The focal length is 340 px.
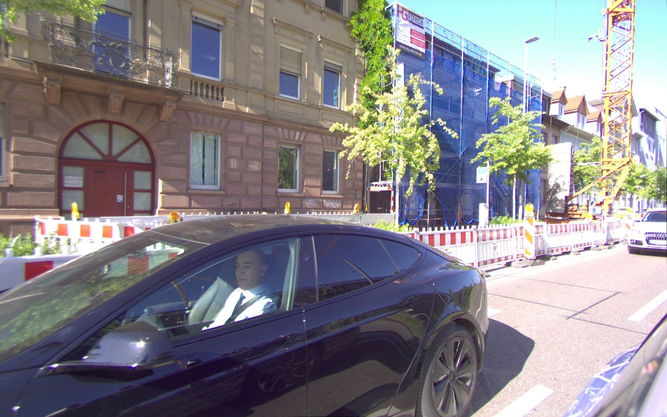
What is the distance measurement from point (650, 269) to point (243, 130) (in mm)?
12307

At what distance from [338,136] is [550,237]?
338 inches

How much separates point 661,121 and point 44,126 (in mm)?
76079

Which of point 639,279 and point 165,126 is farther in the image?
point 165,126

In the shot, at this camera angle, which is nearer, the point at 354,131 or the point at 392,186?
the point at 354,131

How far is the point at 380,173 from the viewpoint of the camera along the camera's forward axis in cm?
1521

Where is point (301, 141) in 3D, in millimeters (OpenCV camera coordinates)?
(-1124, -2431, 13816)

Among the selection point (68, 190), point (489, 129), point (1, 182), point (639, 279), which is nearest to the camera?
point (639, 279)

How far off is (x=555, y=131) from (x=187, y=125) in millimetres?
30083

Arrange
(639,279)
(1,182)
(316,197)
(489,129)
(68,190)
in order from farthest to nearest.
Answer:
(489,129)
(316,197)
(68,190)
(1,182)
(639,279)

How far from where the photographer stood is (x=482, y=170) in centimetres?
1731

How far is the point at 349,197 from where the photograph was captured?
1535cm

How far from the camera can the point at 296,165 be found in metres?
14.0

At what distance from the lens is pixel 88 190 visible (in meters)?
10.1

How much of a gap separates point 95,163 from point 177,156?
226cm

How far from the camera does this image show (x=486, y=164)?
60.5ft

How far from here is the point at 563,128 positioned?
3018 cm

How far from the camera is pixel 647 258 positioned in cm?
1054

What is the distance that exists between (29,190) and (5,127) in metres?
1.60

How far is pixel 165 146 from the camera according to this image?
10.6 metres

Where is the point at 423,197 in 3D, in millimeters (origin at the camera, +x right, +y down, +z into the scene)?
(4407, -318, 16011)

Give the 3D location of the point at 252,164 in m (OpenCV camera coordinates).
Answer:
(-2.77, -1.38, 12.40)

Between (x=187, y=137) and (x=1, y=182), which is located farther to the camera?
(x=187, y=137)
